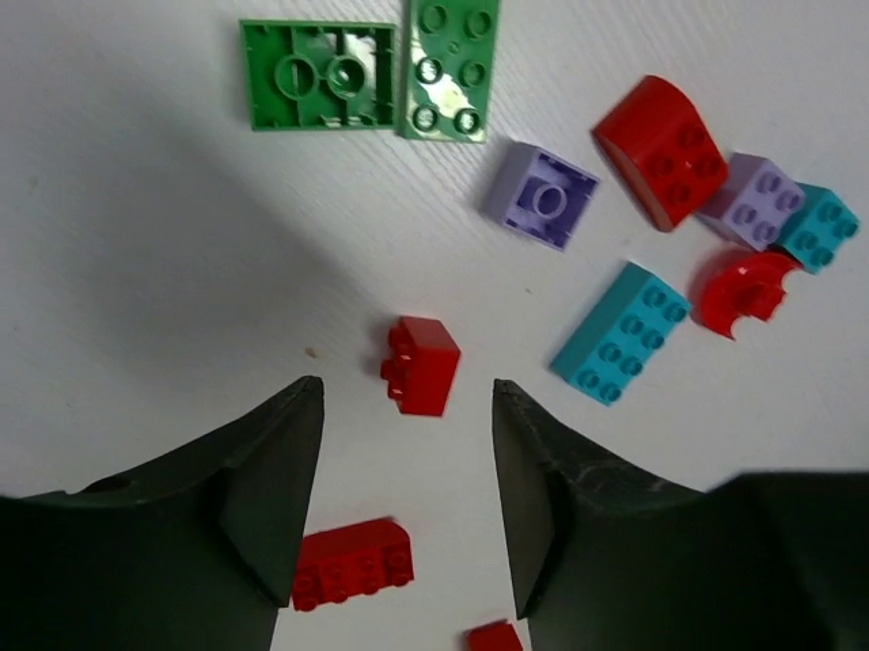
- Is the gripper's right side, from the camera's view, the side facing the red lego at (x=656, y=139)?
- yes
- Cropping in from just one edge, from which edge, bottom or top, would the small red studded plastic brick at (x=357, y=559) survive longer than the green lego at (x=318, y=75)?
- top
- In a mirrored copy of the camera image, which side of the small red studded plastic brick at (x=357, y=559) would the red lego at (x=656, y=139) appear on: right or left?
- left
- With scissors working down from the picture's top, which of the small red studded plastic brick at (x=357, y=559) or the red lego at (x=656, y=139) do they reach first?
- the red lego
